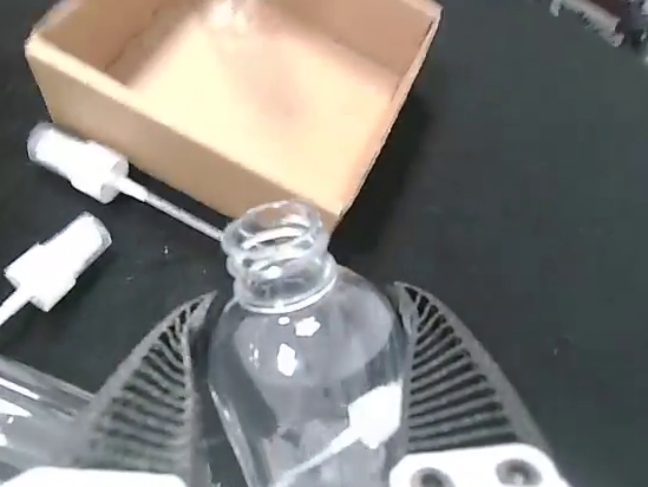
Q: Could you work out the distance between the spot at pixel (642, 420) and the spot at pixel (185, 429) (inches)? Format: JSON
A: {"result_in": 10.9}
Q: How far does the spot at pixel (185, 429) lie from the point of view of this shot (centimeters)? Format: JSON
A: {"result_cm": 9.5}
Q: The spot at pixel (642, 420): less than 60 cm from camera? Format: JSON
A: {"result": true}
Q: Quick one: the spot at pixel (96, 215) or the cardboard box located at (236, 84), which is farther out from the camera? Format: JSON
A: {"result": "cardboard box located at (236, 84)"}
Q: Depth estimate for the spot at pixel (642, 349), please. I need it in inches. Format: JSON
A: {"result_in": 11.9}
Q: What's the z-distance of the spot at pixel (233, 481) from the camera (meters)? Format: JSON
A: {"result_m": 0.228}
